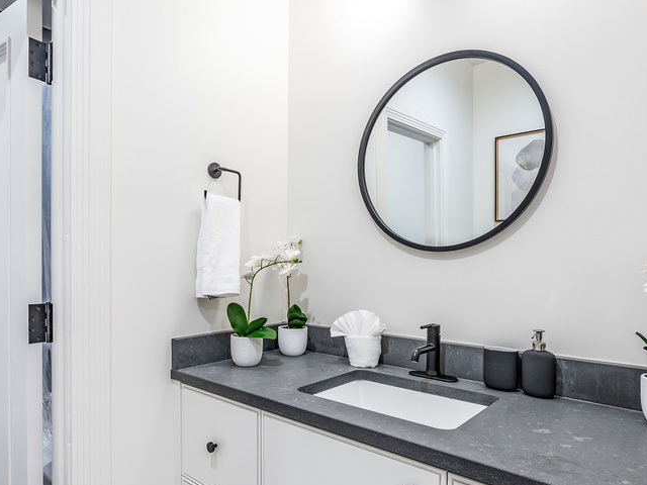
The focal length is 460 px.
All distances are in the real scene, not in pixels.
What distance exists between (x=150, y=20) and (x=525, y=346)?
1501 mm

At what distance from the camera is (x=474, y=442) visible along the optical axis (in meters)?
0.89

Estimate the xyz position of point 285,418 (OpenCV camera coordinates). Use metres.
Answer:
(-0.09, 0.44, 1.14)

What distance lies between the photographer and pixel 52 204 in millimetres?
1320

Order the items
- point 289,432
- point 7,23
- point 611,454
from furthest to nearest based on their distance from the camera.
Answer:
point 7,23, point 289,432, point 611,454

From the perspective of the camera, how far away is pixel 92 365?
1.30m

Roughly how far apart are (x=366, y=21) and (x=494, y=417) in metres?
1.39

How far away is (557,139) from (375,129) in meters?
0.59

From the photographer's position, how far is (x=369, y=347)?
5.00ft

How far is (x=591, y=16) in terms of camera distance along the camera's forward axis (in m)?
1.24

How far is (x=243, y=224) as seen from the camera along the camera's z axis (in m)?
1.74

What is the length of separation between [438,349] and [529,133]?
670mm

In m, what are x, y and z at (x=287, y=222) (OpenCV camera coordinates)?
(-0.15, -0.08, 1.92)

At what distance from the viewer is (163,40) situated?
152cm

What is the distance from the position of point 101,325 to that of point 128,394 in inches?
9.2

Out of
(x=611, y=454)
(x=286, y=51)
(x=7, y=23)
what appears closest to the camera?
(x=611, y=454)

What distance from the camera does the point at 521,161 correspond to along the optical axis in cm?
133

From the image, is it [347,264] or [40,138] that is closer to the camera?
[40,138]

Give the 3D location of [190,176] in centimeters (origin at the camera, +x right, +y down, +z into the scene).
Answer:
(-45, -22, 156)

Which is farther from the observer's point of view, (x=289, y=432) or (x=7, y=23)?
(x=7, y=23)

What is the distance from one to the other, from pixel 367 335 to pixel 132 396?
2.48 feet

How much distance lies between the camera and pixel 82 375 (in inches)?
50.6

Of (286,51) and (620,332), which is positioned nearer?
(620,332)
